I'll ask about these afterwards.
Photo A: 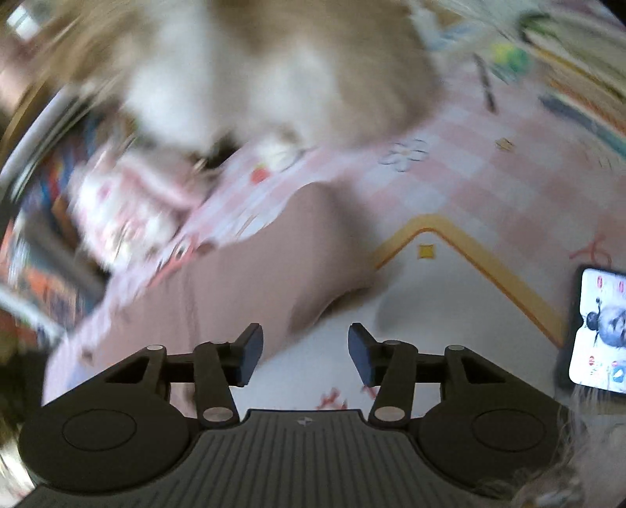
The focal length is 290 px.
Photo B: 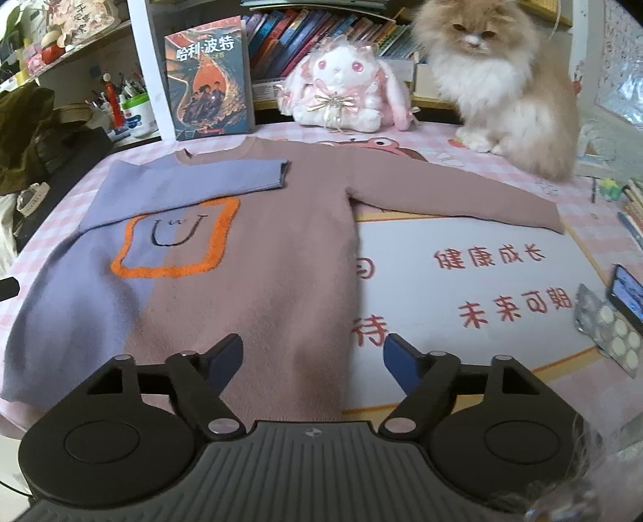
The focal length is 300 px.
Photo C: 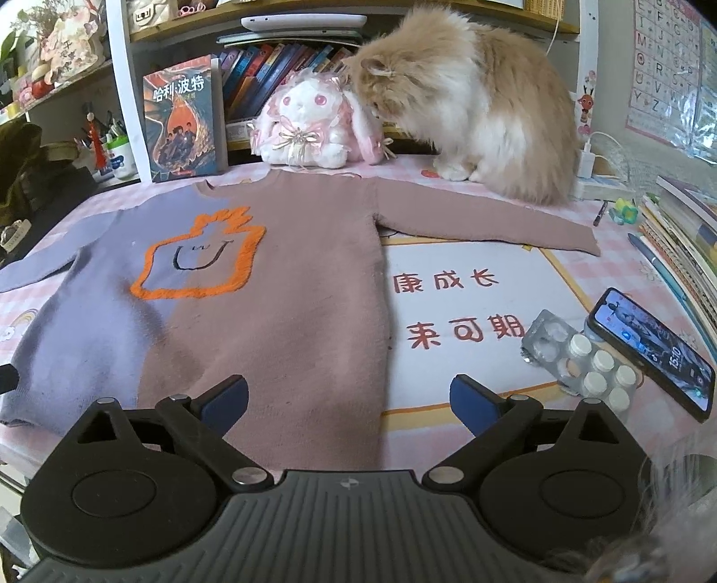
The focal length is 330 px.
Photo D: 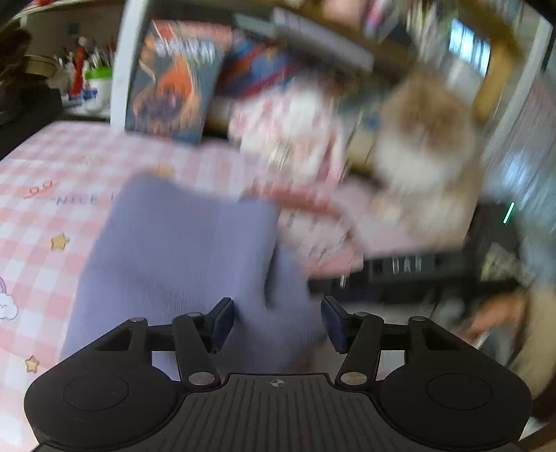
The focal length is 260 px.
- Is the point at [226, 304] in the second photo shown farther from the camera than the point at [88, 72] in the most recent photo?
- No
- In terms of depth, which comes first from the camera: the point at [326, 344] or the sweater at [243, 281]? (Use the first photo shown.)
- The point at [326, 344]
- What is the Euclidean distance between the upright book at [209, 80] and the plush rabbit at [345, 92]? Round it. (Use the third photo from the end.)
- 0.25m
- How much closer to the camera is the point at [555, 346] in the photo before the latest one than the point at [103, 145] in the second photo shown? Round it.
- 0.33m
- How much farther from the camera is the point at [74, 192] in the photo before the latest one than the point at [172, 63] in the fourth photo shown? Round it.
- 0.18m
